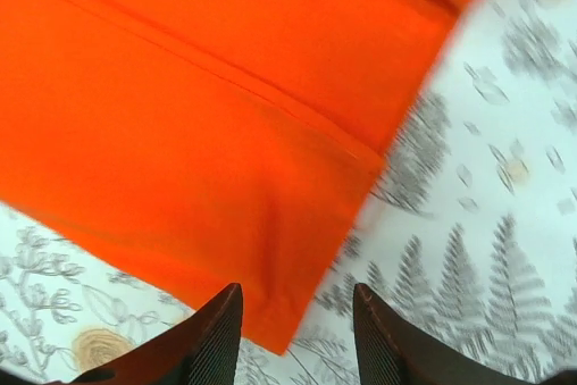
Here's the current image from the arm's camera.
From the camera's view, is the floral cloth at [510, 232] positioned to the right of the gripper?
yes
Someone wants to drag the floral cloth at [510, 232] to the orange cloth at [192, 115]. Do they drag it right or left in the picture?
left
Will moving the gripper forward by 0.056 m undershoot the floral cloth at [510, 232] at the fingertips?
no
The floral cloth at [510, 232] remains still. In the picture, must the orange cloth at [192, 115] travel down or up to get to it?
down
